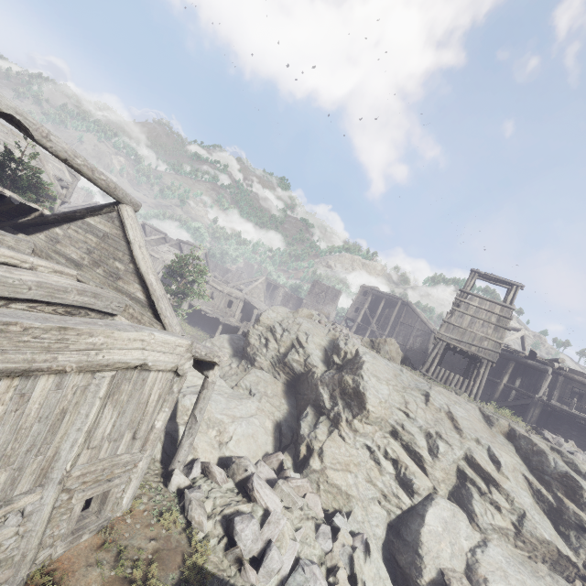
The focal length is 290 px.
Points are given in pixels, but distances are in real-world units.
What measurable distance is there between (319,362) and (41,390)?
12.4 metres

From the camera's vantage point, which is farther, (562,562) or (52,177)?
(52,177)

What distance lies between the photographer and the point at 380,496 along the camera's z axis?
35.8 ft

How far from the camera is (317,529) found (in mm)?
9117

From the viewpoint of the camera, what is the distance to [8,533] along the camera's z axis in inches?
191

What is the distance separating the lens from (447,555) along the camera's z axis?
921 cm

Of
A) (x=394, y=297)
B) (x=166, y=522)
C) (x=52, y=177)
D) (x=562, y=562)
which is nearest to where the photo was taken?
(x=166, y=522)

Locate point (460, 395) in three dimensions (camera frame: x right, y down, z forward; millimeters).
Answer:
(8867, 5417, 15547)

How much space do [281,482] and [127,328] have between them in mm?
7326

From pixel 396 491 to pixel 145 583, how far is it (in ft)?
27.8

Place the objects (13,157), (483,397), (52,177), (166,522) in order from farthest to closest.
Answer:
1. (52,177)
2. (483,397)
3. (13,157)
4. (166,522)

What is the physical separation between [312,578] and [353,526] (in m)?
2.98

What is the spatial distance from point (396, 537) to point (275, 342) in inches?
398

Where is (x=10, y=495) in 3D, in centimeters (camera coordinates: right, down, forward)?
(-460, 330, 477)

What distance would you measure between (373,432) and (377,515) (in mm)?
2686

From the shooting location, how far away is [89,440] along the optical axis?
19.0 ft

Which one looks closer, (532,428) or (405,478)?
(405,478)

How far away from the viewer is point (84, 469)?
5906mm

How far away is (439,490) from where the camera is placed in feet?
36.4

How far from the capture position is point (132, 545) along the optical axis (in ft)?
23.0

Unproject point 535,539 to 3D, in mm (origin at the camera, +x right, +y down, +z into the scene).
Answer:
(8563, 8725, 10359)

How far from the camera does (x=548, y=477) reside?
11.6 meters

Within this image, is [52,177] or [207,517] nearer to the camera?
[207,517]
